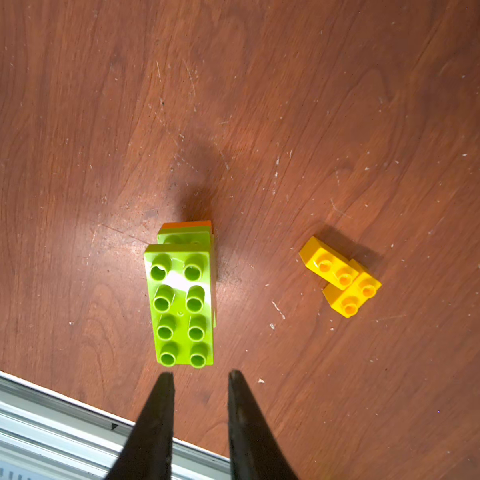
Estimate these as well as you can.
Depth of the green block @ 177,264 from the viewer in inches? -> 5 inches.
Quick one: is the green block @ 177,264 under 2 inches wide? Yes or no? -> Yes.
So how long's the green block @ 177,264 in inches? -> 3 inches.
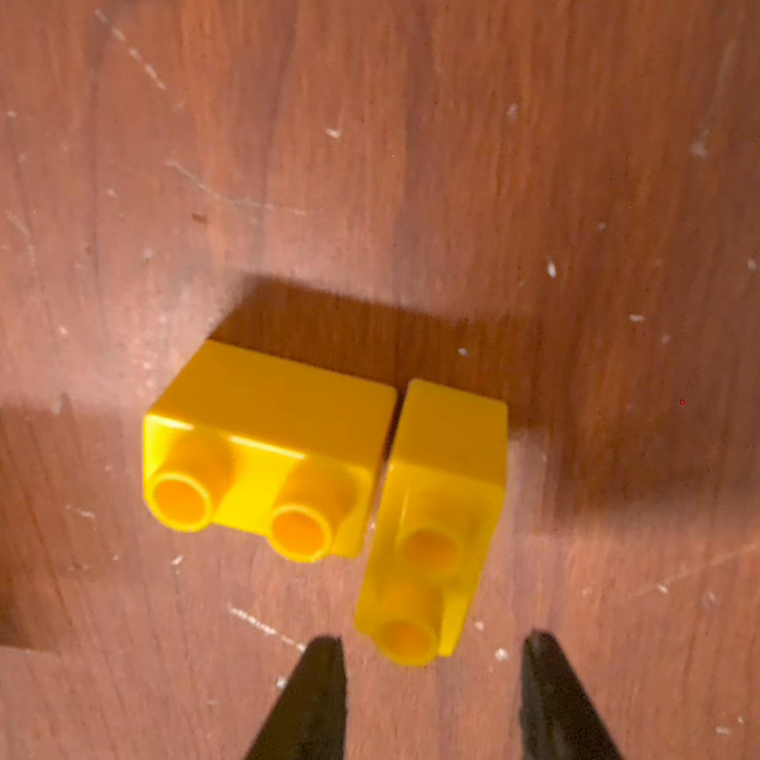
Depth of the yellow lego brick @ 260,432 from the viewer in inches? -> 3 inches.
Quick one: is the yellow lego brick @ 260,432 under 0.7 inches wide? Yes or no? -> No.
